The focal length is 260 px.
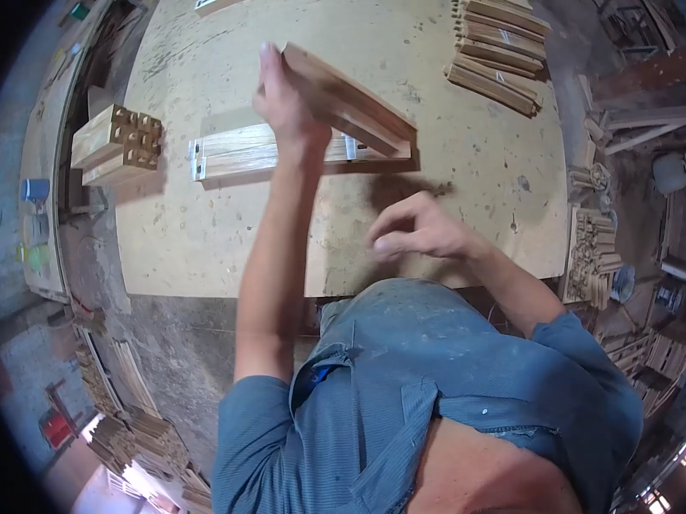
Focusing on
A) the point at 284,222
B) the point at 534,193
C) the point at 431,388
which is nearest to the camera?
the point at 431,388

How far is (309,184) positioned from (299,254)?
0.299 ft

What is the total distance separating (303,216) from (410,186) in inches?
11.15

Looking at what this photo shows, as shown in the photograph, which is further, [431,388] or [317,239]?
[317,239]

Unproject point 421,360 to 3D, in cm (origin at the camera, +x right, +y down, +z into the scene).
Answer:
(8.0, 10.9, 25.2)

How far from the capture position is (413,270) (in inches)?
21.02

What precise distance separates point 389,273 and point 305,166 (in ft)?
1.08

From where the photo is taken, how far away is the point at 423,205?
11.68 inches

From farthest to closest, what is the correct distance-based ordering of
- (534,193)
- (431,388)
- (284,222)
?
(534,193), (284,222), (431,388)

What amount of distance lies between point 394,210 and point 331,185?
0.23 m

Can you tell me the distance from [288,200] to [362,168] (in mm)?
261

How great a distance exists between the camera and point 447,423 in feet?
0.60

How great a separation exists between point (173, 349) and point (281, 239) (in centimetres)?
192.9

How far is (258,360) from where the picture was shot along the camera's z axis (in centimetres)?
29.1

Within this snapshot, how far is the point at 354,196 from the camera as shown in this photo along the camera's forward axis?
0.51 m

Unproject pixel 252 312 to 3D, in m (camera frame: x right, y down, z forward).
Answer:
(-0.109, 0.067, 0.300)

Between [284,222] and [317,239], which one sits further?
[317,239]

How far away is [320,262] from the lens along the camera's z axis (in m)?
0.54

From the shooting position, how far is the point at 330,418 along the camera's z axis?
208mm

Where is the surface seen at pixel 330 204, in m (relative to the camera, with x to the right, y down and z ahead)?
(-0.026, -0.104, 0.518)

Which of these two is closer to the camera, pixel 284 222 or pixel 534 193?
pixel 284 222

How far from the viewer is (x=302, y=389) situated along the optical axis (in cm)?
25.1

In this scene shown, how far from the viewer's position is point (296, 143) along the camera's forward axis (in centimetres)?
25.1
